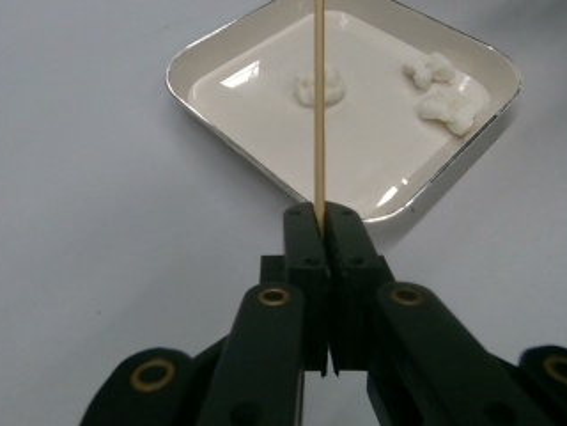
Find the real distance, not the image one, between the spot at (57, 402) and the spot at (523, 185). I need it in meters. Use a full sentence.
From the spot at (57, 402) to the spot at (523, 185) it is 0.220 m.
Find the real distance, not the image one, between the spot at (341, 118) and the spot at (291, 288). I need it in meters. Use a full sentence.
From the spot at (341, 118) to the spot at (291, 288) it is 0.153 m.
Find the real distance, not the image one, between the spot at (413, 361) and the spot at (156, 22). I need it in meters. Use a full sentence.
From the spot at (413, 361) to the spot at (156, 22) it is 0.277 m.
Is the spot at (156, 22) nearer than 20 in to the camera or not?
Yes
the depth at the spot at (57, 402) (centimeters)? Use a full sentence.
In camera coordinates, the spot at (57, 402) has a depth of 13.5 cm.
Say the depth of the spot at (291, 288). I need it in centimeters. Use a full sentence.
The spot at (291, 288) sits 7.4 cm from the camera.
